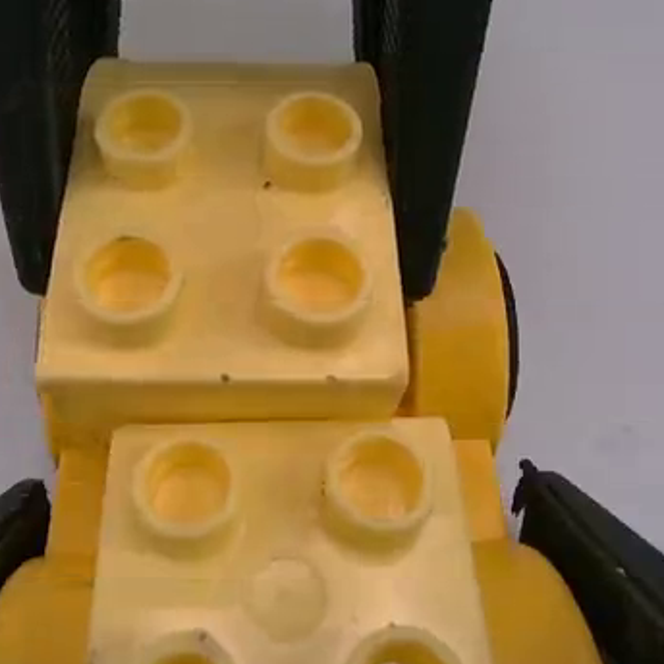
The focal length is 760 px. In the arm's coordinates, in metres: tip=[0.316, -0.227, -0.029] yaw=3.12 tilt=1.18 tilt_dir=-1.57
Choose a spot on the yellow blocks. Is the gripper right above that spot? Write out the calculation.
Yellow blocks: at (288, 595)
Going straight down, the gripper lands at: (288, 518)
Error right in the image ≈ 0.001 m
Error up in the image ≈ -0.018 m
Image right, in the arm's axes = (cos(yaw), sin(yaw)) = (cos(3.12), sin(3.12)) = (-1.000, 0.022)
Image up, in the arm's axes = (-sin(yaw), cos(yaw)) = (-0.022, -1.000)
Move = error right × image right + error up × image up = 0.001 × (-1.000, 0.022) + (-0.018) × (-0.022, -1.000) = (-0.001, 0.018) m
Target = tip + move = (0.316, -0.227) + (-0.001, 0.018) = (0.315, -0.209) m
Length of the move = √((-0.001)² + 0.018²) = 0.018 m
Lined up (within 0.02 m)? 0.018 < 0.02, so yes
